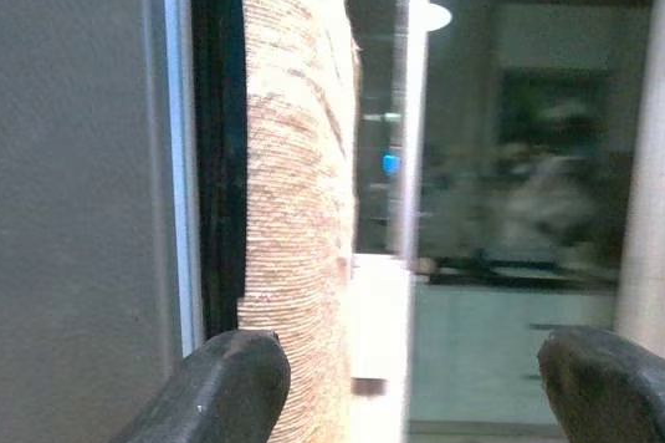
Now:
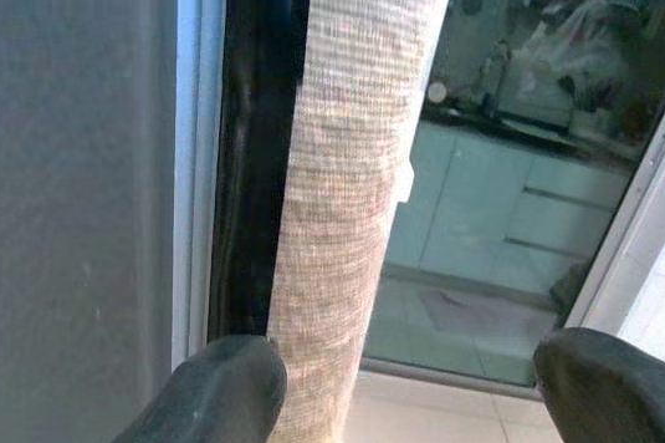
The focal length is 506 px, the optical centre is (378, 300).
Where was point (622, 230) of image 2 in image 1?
hidden
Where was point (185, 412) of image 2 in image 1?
on the gripper
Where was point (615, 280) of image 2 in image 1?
hidden
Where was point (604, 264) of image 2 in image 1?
hidden
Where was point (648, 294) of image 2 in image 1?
out of view
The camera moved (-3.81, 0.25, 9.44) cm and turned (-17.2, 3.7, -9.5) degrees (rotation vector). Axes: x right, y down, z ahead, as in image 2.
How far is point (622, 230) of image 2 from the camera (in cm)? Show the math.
Match in image 1: hidden, so can't triangulate
Depth ~ 113.2 cm
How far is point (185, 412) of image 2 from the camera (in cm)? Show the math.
Match in image 1: it moves with the camera, so can't triangulate
Depth ~ 6.6 cm
